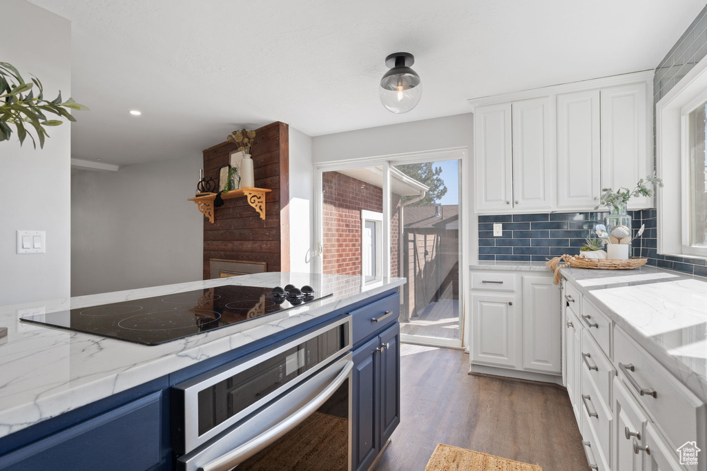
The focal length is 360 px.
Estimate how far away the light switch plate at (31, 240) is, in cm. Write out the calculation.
Edges: (17, 242), (45, 242)
Actual size ≈ 14.1 cm
Size in the image = 45 - 17 = 28 px
Depth = focal length · actual size / size in the image = 360 · 14.1 / 28 = 181.3 cm
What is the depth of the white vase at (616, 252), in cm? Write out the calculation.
Edges: (606, 251), (629, 251)
Actual size ≈ 14.8 cm
Size in the image = 629 - 606 = 23 px
Depth = focal length · actual size / size in the image = 360 · 14.8 / 23 = 231.7 cm
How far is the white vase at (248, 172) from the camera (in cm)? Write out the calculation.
Edges: (247, 153), (247, 187)
Actual size ≈ 35.3 cm
Size in the image = 187 - 153 = 34 px
Depth = focal length · actual size / size in the image = 360 · 35.3 / 34 = 373.8 cm
